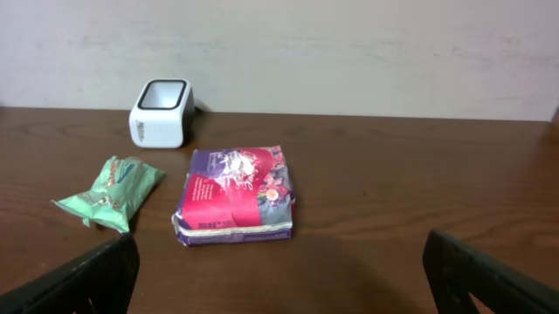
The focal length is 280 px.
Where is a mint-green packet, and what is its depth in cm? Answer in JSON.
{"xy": [106, 205], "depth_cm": 30.9}
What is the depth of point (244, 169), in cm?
32.3
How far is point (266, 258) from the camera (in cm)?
29.2
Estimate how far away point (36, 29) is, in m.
0.53
